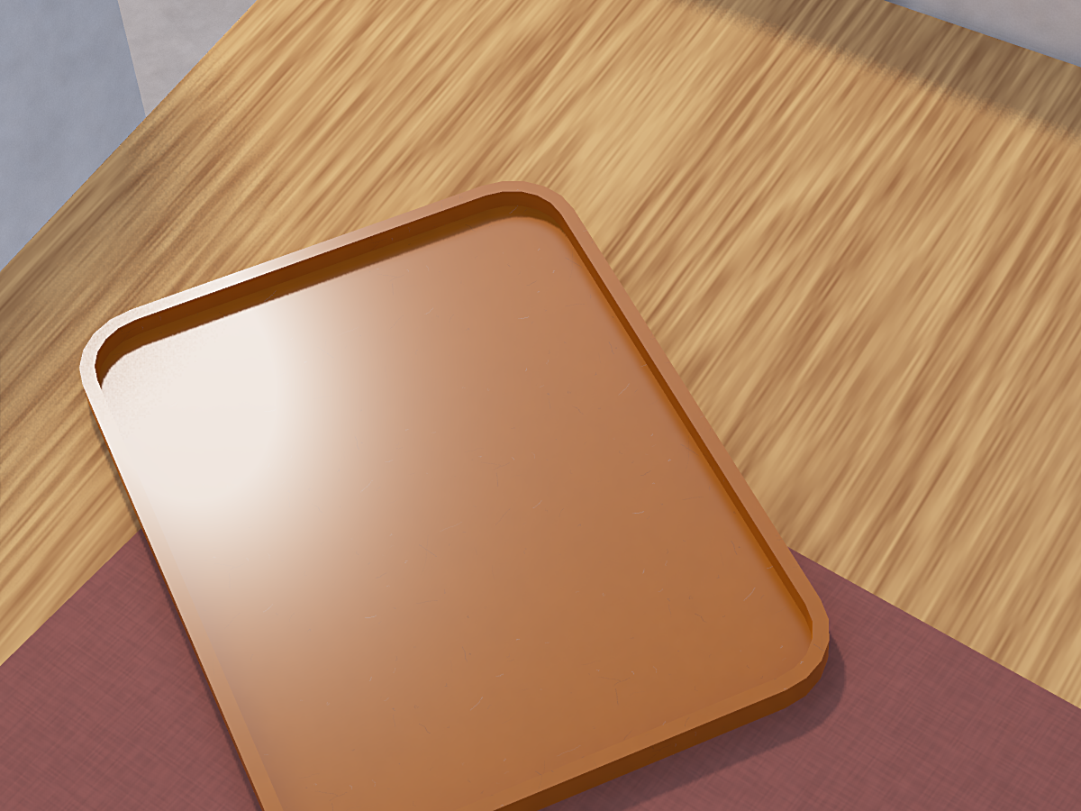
Comparing the surface at (23, 121) and the surface at (237, 487), the smaller distance from the camera belongs to the surface at (237, 487).
The range from the camera to the tray at (447, 516) is 93.9 centimeters.
From the lens, the surface at (190, 298) is about 100.3 centimeters away.
By my estimate, the surface at (703, 295) is 100.7 centimeters from the camera.
